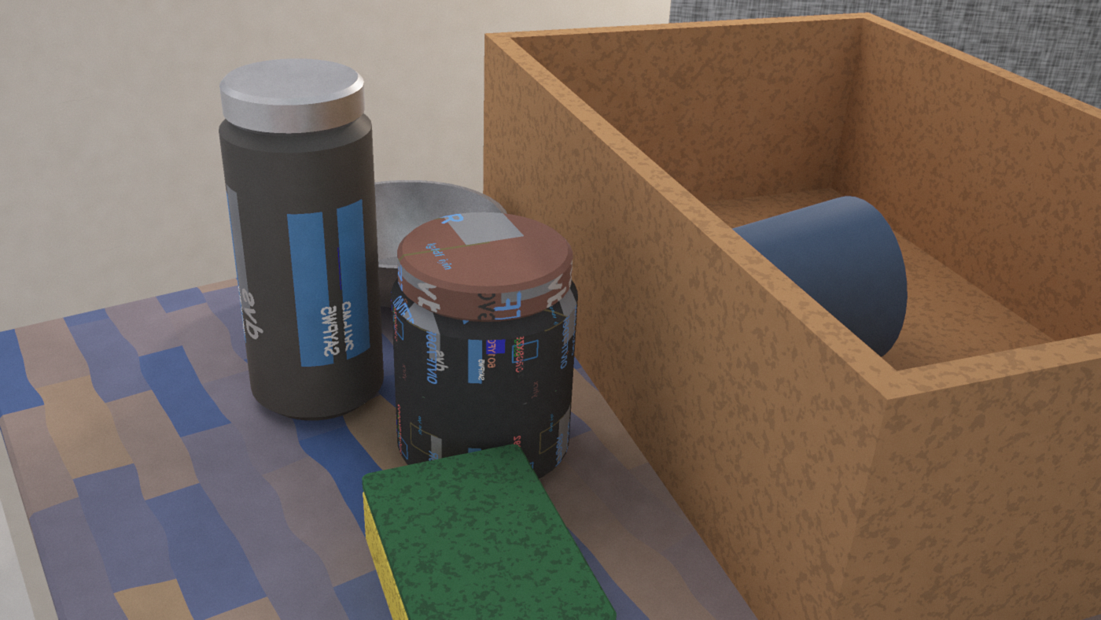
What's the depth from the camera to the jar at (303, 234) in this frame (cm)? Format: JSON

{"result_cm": 41.0}

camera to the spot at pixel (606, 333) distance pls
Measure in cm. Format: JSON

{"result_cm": 47.1}

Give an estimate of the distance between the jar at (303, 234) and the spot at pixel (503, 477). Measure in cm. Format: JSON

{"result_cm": 12.5}

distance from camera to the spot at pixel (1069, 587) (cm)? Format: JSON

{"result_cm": 36.1}

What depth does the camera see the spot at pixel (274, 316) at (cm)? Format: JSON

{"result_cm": 42.9}

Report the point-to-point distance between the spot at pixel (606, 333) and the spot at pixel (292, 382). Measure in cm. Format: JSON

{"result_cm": 14.1}

